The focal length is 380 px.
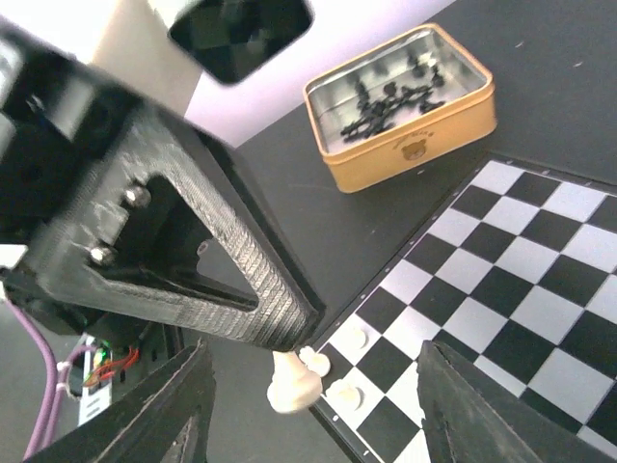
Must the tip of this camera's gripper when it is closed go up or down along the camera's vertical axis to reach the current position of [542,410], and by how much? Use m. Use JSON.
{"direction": "down", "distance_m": 0.071}

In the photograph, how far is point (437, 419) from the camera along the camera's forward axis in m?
0.084

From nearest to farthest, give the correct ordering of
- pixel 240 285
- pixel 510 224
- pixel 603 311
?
pixel 603 311, pixel 510 224, pixel 240 285

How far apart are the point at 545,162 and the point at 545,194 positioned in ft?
0.179

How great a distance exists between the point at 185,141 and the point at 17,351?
57.9cm

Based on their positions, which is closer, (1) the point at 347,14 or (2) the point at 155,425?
(2) the point at 155,425

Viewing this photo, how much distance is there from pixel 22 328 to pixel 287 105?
21.54 inches

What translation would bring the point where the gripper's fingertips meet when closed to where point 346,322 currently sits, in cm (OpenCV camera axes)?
(3.2, 4.1, 21.5)

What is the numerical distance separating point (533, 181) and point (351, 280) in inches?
6.96

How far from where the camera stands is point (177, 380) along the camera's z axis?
7.3cm

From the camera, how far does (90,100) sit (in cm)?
9.6

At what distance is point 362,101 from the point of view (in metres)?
0.507

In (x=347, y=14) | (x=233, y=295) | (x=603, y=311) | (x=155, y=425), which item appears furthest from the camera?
(x=347, y=14)

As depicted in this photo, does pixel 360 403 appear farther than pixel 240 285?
No

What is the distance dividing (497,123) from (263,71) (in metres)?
0.387

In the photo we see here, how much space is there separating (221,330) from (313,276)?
0.265m

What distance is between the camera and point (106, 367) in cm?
39.7

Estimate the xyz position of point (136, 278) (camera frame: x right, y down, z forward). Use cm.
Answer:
(-5.4, 1.5, 12.0)

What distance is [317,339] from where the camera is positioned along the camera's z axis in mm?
313

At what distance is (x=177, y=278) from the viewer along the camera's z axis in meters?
0.138

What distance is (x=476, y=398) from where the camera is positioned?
6.4 centimetres

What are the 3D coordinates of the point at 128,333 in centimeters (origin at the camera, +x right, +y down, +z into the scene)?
(-18.6, 10.6, 39.6)

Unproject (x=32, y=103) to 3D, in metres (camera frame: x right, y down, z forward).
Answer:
(-0.072, -0.034, 0.099)

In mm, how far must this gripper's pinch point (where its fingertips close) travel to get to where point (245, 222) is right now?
44

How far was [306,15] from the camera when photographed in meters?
0.135

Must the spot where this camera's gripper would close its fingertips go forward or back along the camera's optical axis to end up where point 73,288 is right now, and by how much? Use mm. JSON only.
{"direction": "forward", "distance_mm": 18}

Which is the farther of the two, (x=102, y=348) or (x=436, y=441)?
(x=102, y=348)
